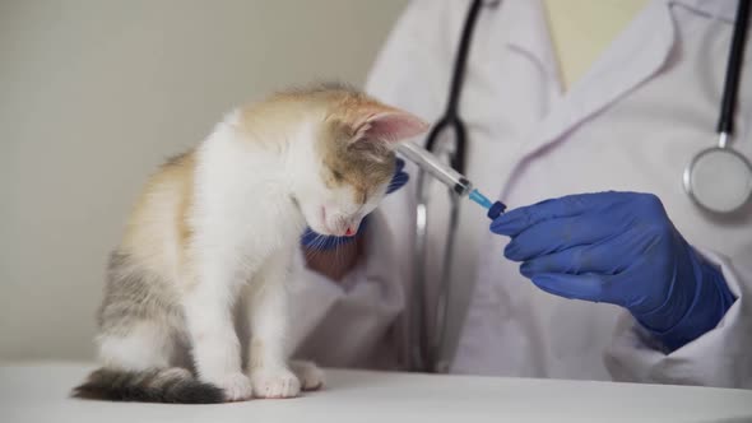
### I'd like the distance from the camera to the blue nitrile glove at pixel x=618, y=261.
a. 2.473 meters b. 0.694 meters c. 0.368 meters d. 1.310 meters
b

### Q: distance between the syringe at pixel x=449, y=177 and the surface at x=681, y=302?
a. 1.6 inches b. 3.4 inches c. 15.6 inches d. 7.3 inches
d

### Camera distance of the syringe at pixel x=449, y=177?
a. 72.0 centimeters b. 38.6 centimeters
a

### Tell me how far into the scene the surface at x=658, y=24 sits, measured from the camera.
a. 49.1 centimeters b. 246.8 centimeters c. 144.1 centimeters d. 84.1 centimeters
d

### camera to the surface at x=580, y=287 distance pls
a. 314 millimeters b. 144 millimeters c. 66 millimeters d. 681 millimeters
d

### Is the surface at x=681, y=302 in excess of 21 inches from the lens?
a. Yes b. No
a

